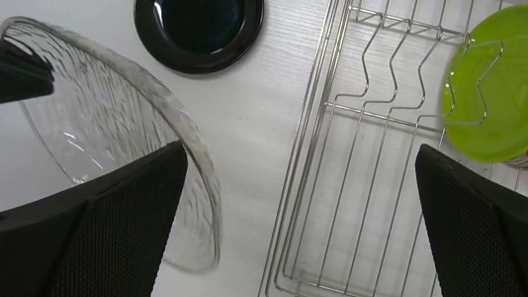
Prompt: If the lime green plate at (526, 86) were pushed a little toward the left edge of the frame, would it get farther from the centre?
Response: No.

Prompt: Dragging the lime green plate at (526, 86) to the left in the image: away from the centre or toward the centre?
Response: Toward the centre.

